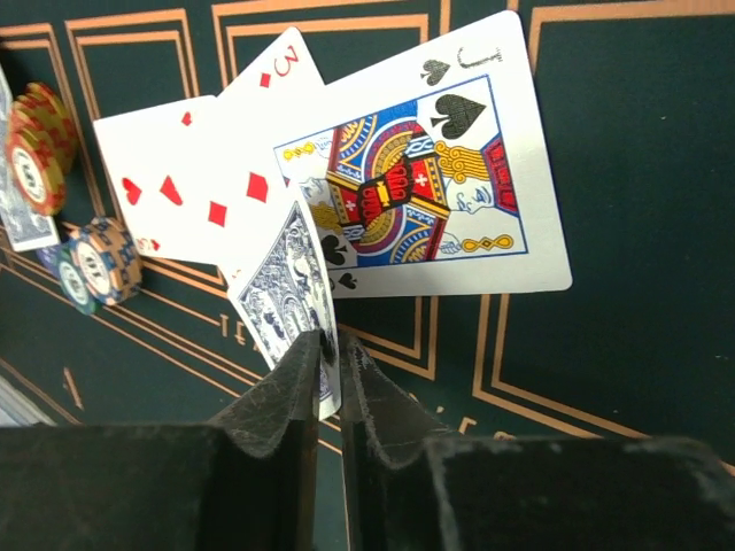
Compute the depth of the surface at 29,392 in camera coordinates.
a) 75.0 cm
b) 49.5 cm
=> b
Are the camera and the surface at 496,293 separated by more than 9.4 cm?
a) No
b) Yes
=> b
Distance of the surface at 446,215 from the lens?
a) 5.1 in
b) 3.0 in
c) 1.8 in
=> a
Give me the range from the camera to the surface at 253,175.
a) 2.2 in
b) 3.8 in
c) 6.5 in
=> c
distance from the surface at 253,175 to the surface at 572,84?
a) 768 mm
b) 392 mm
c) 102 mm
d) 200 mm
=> c
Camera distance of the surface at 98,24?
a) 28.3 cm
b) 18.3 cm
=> b
